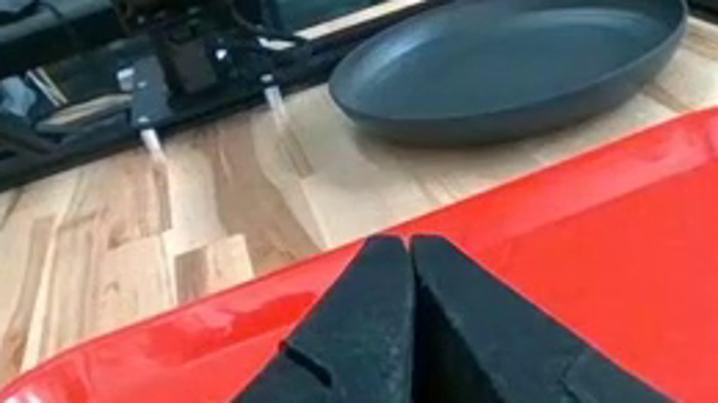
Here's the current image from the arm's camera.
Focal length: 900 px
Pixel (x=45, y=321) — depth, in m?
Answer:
~0.529 meters
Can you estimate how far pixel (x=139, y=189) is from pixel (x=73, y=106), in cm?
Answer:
~23.7 centimeters
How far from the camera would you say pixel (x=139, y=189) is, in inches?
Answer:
~26.4 inches
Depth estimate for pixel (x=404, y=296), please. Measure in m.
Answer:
~0.088 meters
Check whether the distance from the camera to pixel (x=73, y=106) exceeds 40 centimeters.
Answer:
yes
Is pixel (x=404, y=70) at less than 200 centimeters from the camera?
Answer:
yes
